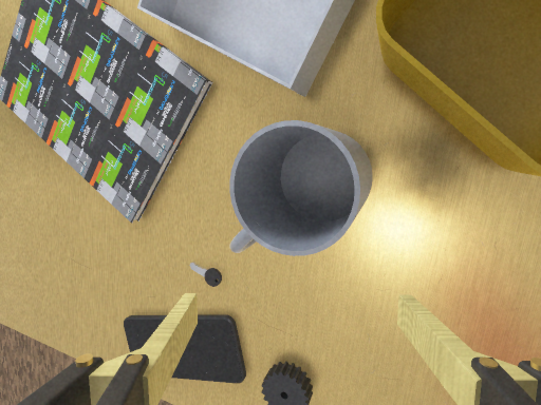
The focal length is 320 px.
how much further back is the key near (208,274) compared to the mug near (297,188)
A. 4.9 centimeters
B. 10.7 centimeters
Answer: A
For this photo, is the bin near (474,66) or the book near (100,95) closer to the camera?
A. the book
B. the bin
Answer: B
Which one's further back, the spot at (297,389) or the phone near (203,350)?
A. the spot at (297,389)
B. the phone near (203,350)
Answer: B
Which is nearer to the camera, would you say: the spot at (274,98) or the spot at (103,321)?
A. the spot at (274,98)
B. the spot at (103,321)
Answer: A
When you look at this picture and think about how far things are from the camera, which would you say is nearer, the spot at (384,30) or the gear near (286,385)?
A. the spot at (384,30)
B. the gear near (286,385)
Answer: A
